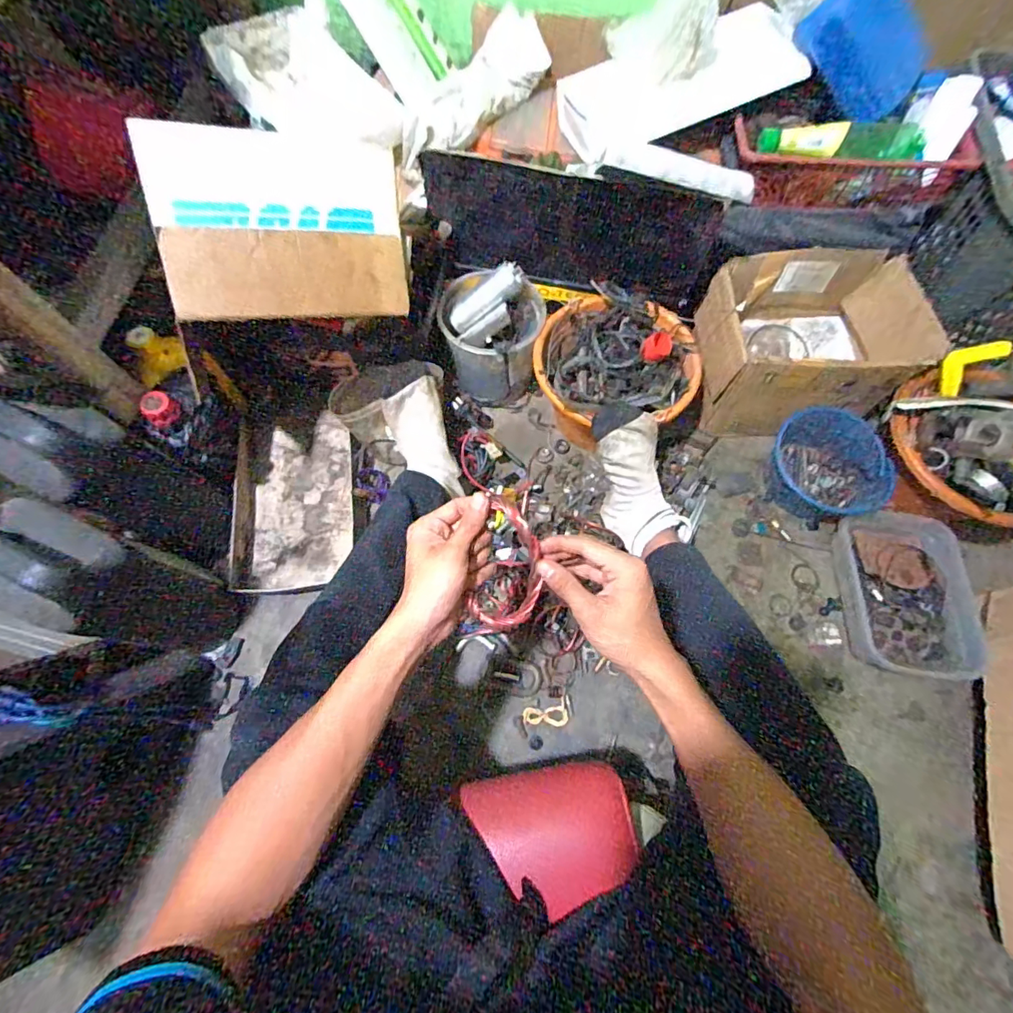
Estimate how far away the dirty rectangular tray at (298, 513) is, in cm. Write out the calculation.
Endpoints: (321, 411), (320, 587)
Physical size ≈ 29.2 cm
Apparent size = √((321 - 320)² + (587 - 411)²) = 176 px
Focal length ≈ 490 px
Distance = focal length × physical size / apparent size = 490 × 29.2 / 176 = 81.3 cm
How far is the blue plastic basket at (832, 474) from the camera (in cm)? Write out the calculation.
Endpoints: (767, 472), (896, 473)
Physical size ≈ 21.4 cm
Apparent size = √((896 - 767)² + (473 - 472)²) = 129 px
Distance = focal length × physical size / apparent size = 490 × 21.4 / 129 = 81.3 cm
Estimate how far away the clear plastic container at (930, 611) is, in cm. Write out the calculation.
Endpoints: (909, 514), (909, 675)
Physical size ≈ 24.6 cm
Apparent size = 675 - 514 = 161 px
Distance = focal length × physical size / apparent size = 490 × 24.6 / 161 = 74.9 cm
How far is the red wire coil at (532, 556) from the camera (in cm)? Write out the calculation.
Endpoints: (511, 499), (486, 629)
Physical size ≈ 11.6 cm
Apparent size = √((511 - 486)² + (629 - 499)²) = 132 px
Distance = focal length × physical size / apparent size = 490 × 11.6 / 132 = 43.1 cm
